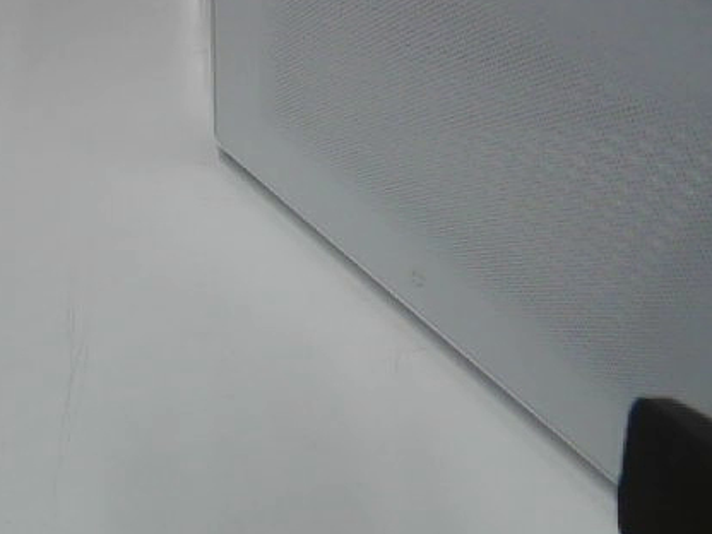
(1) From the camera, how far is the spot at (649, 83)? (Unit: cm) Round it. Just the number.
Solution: 30
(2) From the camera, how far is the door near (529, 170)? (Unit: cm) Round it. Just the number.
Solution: 36
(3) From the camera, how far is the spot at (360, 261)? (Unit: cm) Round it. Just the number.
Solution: 49
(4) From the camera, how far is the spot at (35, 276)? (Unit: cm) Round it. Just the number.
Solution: 47
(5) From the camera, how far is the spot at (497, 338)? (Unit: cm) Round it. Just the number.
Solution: 43
